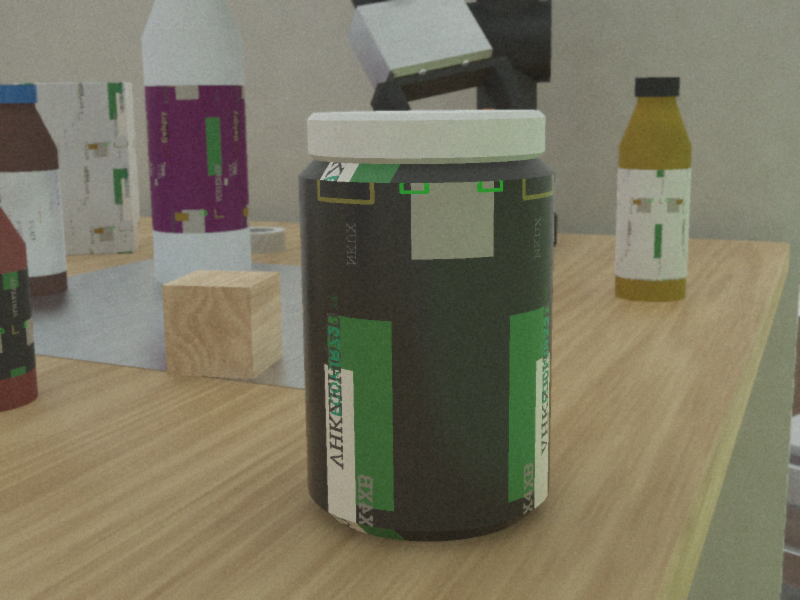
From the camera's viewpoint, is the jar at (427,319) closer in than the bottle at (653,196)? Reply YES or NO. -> YES
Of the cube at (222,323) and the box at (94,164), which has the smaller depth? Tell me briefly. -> Looks like the cube.
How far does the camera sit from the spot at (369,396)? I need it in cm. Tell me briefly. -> Around 31.8 cm.
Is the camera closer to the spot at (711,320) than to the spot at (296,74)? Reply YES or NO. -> YES
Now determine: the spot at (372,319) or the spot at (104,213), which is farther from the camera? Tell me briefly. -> The spot at (104,213), I'd say.
